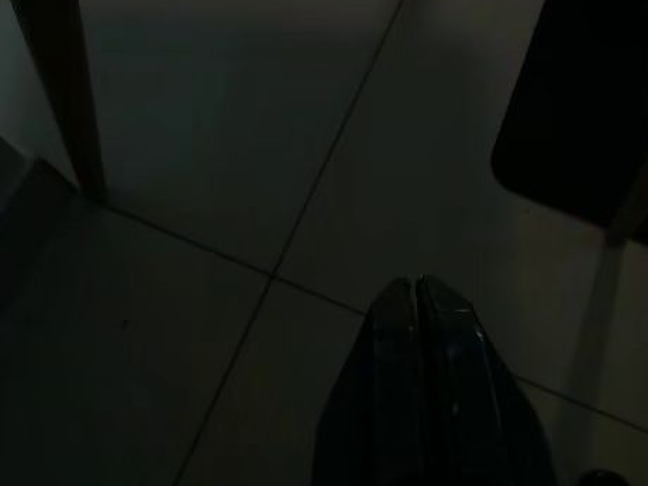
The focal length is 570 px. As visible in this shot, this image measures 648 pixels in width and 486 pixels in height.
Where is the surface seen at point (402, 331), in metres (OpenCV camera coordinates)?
(0.012, 0.014, 0.086)

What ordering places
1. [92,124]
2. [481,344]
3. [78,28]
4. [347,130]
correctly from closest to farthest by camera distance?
1. [481,344]
2. [78,28]
3. [92,124]
4. [347,130]

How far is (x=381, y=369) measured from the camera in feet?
0.259

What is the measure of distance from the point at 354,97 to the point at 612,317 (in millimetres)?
463

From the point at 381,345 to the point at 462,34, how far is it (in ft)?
2.803

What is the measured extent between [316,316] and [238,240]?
141 millimetres

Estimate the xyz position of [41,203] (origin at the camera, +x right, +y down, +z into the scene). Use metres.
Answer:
(-0.339, -0.048, 0.707)

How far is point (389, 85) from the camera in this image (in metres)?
0.817

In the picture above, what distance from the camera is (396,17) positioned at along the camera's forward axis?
0.851 meters

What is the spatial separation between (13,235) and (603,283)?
736 mm

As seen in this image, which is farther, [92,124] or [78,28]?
[92,124]

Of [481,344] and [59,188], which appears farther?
[59,188]

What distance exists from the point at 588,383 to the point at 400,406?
70.5 cm

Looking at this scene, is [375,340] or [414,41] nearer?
[375,340]

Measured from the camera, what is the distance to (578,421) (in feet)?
2.193

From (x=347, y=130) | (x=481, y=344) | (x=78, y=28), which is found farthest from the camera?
(x=347, y=130)

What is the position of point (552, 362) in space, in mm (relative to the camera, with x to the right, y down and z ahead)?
(288, 151, 689)

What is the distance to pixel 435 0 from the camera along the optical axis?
859 millimetres

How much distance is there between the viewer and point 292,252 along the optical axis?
73.4 centimetres

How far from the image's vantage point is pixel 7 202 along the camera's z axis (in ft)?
2.154

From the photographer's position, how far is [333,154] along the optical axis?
780 millimetres

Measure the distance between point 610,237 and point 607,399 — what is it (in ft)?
0.700

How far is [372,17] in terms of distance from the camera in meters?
0.850
